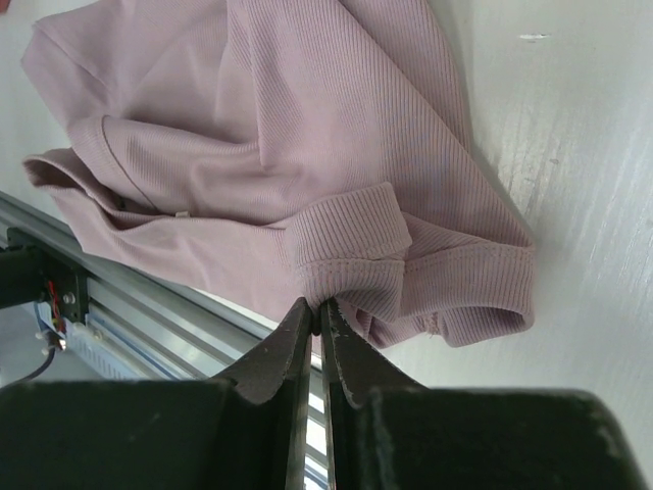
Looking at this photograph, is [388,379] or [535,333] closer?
[388,379]

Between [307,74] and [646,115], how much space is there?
13.0 cm

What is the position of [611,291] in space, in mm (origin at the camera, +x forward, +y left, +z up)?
(150, -108, -16)

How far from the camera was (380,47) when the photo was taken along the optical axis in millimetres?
162

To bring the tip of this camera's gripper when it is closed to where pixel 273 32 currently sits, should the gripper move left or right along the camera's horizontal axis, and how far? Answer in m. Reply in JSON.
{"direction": "left", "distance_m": 0.020}

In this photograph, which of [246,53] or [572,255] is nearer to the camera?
[572,255]

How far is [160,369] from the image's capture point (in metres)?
0.360

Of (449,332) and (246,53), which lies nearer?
(449,332)

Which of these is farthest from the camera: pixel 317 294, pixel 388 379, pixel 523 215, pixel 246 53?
pixel 246 53

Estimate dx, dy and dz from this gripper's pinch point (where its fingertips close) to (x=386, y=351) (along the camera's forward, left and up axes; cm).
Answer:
(6.7, -3.6, -3.6)

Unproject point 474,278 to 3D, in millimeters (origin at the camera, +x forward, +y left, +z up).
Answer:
(155, -58, -12)

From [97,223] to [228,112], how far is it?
127 mm

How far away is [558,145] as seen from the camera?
0.151 m

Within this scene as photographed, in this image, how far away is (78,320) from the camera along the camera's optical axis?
434 millimetres

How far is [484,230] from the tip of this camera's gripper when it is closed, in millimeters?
76

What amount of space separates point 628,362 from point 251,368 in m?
0.150

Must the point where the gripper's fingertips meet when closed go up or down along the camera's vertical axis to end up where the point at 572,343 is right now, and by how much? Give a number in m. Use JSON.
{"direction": "down", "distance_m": 0.019}

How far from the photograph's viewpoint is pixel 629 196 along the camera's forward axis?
141 mm

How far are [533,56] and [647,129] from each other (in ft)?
0.155

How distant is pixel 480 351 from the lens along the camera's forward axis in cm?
18.5

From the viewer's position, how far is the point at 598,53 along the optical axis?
0.138m

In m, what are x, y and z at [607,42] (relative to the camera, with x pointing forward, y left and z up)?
(0.136, -0.097, 0.071)

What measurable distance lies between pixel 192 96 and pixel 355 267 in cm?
16.4

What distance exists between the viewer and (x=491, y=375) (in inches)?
7.26

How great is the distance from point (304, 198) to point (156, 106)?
124 mm

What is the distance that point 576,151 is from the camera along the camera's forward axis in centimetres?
14.8

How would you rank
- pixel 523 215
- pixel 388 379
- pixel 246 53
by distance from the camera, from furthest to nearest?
1. pixel 246 53
2. pixel 523 215
3. pixel 388 379
